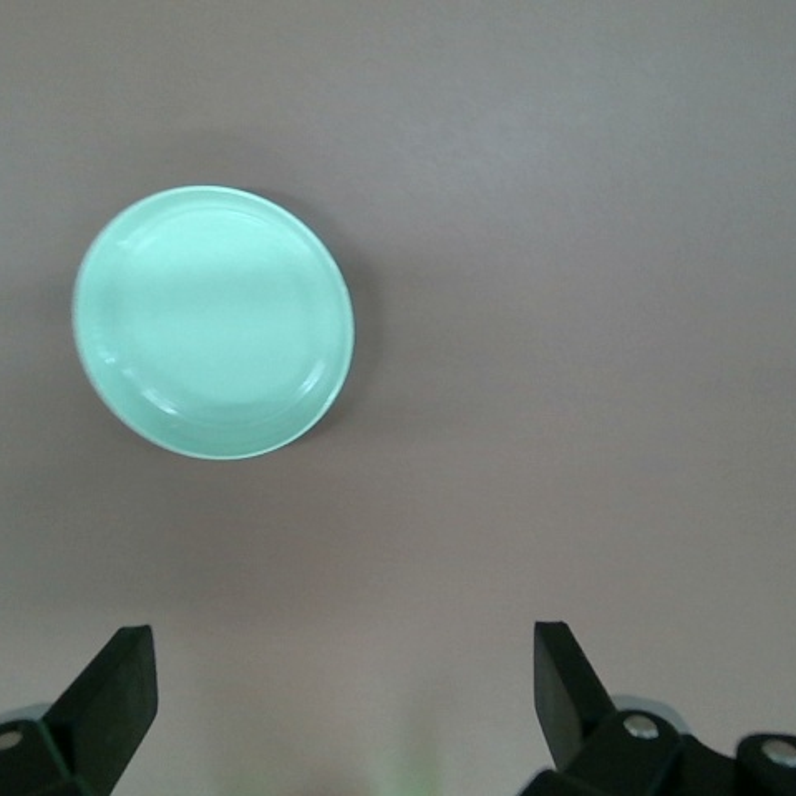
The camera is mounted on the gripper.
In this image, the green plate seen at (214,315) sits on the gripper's left.
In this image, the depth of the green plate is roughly 48 cm.
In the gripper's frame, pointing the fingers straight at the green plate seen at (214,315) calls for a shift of 11 cm left and 9 cm up.
